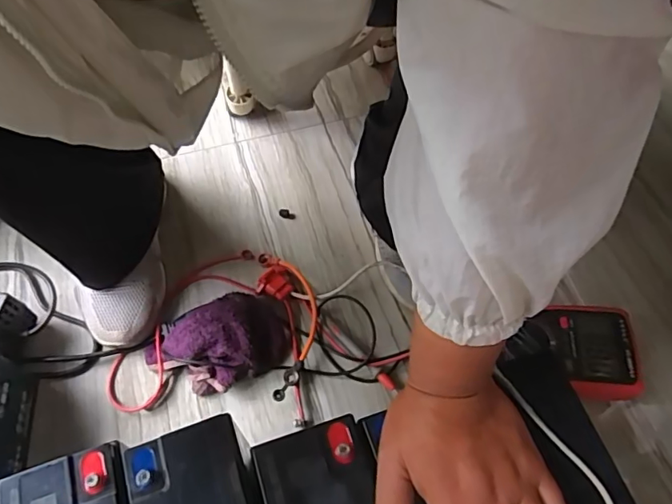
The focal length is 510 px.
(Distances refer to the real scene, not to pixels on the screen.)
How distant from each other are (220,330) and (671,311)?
514 millimetres

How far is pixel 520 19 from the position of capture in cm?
17.0

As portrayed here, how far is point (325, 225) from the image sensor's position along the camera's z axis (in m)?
0.640

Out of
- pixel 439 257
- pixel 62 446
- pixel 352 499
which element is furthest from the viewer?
pixel 62 446

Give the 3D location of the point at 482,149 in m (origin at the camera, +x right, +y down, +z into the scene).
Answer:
(0.058, -0.041, 0.202)

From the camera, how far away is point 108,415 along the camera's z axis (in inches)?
20.31

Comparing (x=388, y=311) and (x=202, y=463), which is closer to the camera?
(x=202, y=463)

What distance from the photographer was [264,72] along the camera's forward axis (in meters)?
0.257

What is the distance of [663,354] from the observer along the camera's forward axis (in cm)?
56.1

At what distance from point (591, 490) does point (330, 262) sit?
0.360 m

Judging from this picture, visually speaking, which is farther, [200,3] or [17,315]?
[17,315]

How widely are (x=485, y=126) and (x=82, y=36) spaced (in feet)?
0.600

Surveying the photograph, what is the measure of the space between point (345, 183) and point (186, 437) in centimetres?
41.0

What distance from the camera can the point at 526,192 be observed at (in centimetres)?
21.7

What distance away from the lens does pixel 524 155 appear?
20.3cm

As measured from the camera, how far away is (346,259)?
615mm

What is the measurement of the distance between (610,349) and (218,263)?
0.440m

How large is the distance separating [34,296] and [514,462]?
54.2 centimetres

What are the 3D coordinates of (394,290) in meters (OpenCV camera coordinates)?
(0.067, 0.045, 0.586)

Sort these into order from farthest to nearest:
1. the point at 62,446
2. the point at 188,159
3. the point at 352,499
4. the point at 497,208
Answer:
the point at 188,159
the point at 62,446
the point at 352,499
the point at 497,208

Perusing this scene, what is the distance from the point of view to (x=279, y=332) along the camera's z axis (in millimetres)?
551

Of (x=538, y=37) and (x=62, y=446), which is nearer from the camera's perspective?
(x=538, y=37)

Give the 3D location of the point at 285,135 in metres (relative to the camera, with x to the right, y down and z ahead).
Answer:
(-0.072, -0.164, 0.715)
